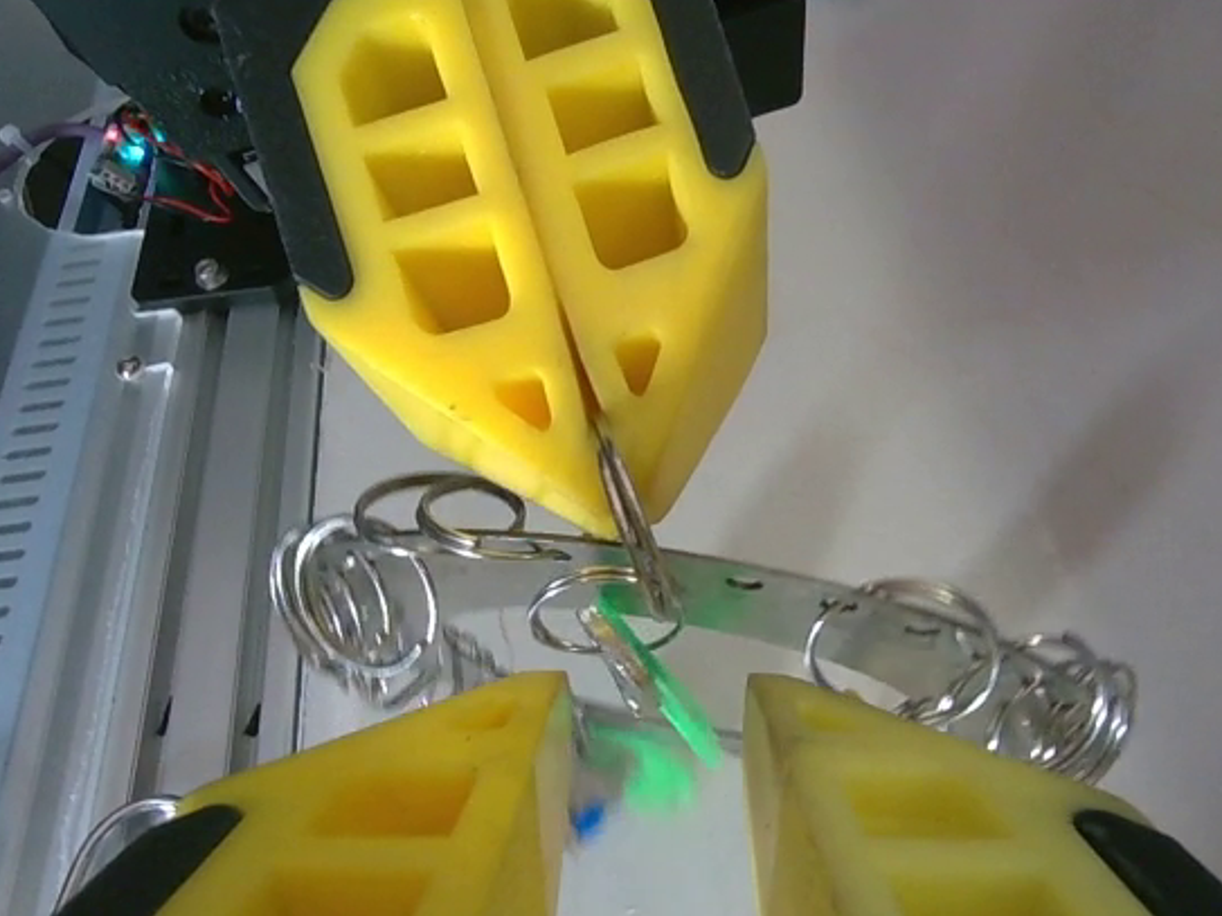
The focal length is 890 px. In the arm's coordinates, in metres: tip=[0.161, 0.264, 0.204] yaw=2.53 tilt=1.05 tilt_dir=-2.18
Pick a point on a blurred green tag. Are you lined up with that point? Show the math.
Blurred green tag: pixel (658, 748)
Spot straight below the gripper: (661, 883)
Error right in the picture: about -0.001 m
Error up in the picture: about 0.038 m
Picture right, in the arm's axes = (cos(yaw), sin(yaw)) = (cos(2.53), sin(2.53)) = (-0.819, 0.574)
Picture up, in the arm's axes = (-sin(yaw), cos(yaw)) = (-0.574, -0.819)
Move = error right * picture right + error up * picture up = -0.001 * (-0.819, 0.574) + 0.038 * (-0.574, -0.819) = (-0.021, -0.032) m
New position = tip + move = (0.161, 0.264) + (-0.021, -0.032) = (0.140, 0.232) m
Length of the move = sqrt((-0.021)^2 + (-0.032)^2) = 0.038 m
Lined up (within 0.02 m)? 0.038 >= 0.02, so no
